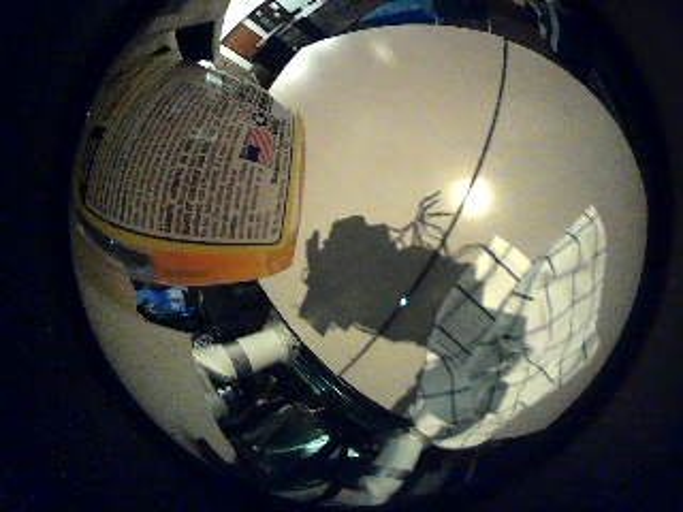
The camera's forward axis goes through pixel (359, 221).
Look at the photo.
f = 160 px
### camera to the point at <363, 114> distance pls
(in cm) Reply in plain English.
That's 28.0cm.

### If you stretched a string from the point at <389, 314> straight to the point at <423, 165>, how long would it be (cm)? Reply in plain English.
Close to 21.7cm.

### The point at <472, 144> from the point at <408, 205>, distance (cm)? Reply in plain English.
Roughly 13.2cm.

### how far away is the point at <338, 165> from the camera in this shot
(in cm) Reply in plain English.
The point at <338, 165> sits about 28.2cm away.

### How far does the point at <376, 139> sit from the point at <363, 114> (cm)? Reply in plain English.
Best guess: 7.6cm.

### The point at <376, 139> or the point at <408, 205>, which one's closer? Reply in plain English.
The point at <408, 205> sits closer.

